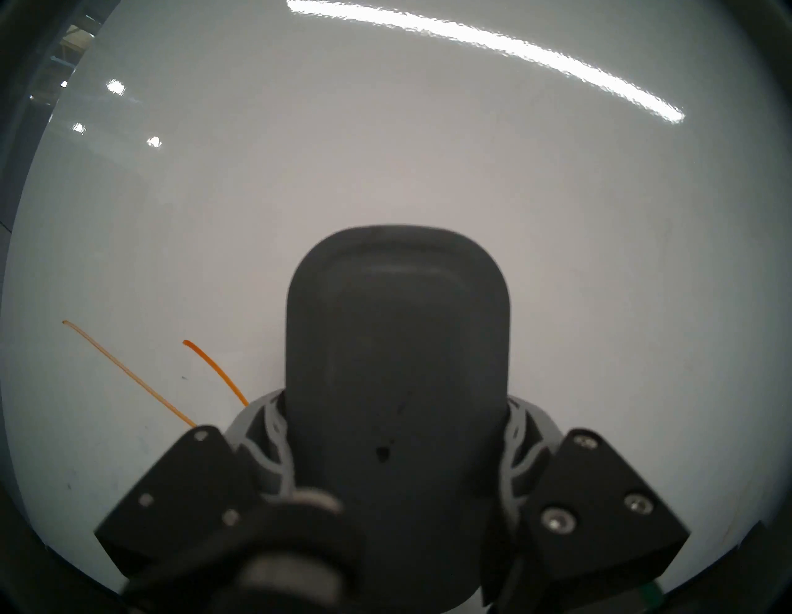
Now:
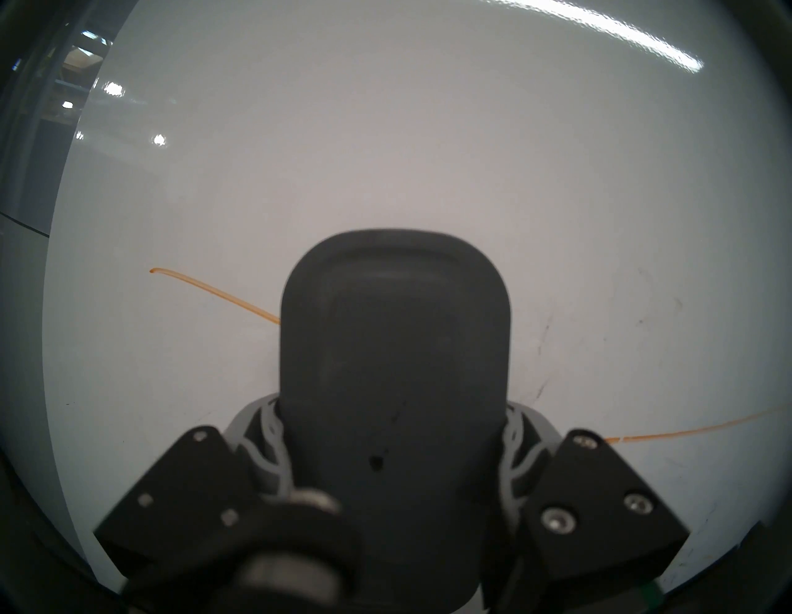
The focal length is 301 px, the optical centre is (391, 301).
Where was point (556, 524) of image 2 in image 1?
on the gripper
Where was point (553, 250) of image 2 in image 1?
hidden
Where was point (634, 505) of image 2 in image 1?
on the gripper
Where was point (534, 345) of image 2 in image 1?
hidden
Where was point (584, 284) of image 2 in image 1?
hidden
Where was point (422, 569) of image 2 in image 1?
moved
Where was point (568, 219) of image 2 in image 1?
hidden
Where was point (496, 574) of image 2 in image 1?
on the gripper
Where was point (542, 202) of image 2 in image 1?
hidden
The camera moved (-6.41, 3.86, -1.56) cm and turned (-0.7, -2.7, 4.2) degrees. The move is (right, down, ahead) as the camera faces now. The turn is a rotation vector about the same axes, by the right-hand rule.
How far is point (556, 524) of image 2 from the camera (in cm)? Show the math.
In image 1: it moves with the camera, so can't triangulate
Depth ≈ 5.0 cm
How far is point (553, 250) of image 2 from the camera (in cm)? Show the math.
In image 1: hidden, so can't triangulate
Depth ≈ 19.3 cm
